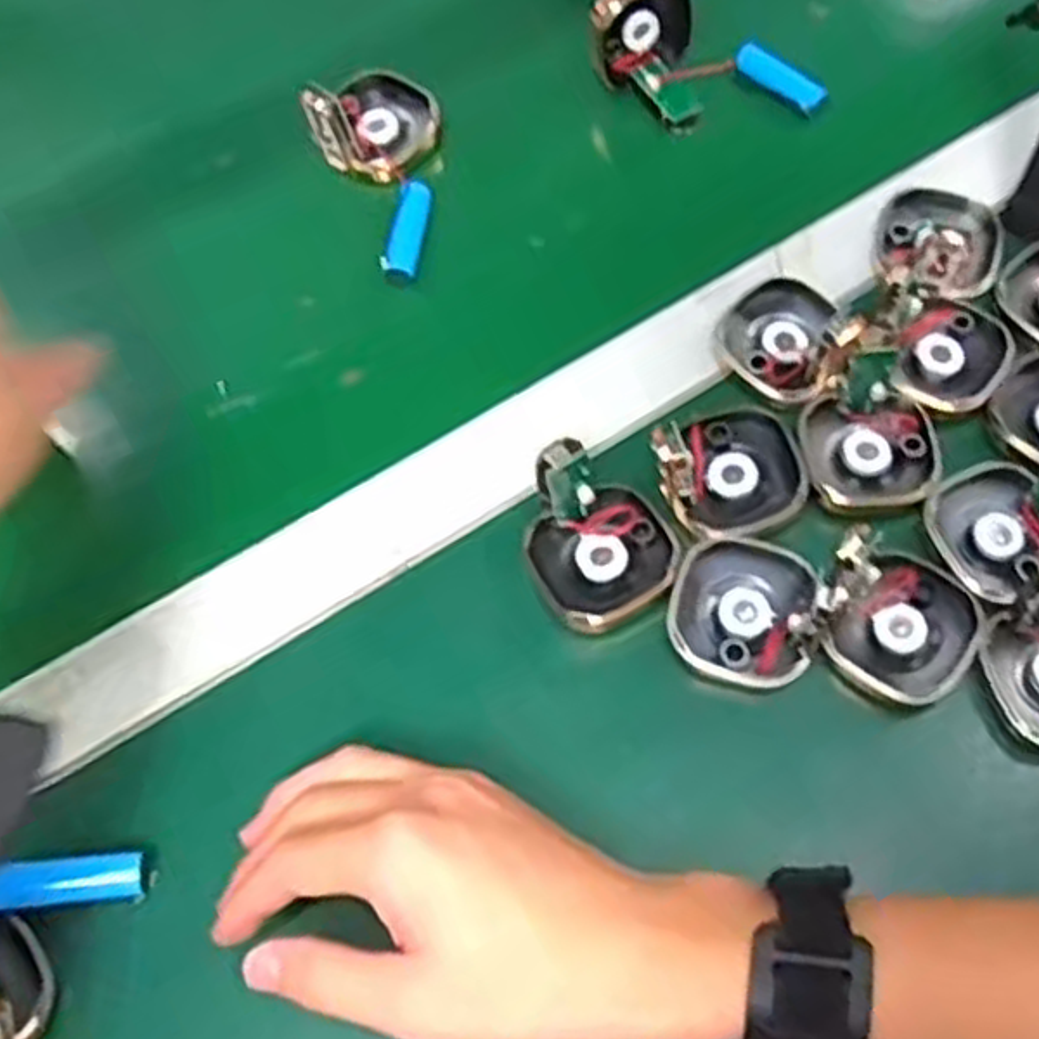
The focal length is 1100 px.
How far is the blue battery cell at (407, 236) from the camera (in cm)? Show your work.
Edges: (420, 179), (395, 281)
Physical size: about 4.7 cm
Size in pixels = sqrt((420 - 395)^2 + (281 - 179)^2) = 105 px
Depth = focal length * physical size / size in pixels = 1100 * 4.7 / 105 = 49.2 cm
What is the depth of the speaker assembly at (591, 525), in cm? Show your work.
Edges: (576, 440), (577, 633)
Physical size: about 7.2 cm
Size in pixels = sqrt((577 - 576)^2 + (633 - 440)^2) = 193 px
Depth = focal length * physical size / size in pixels = 1100 * 7.2 / 193 = 41.0 cm
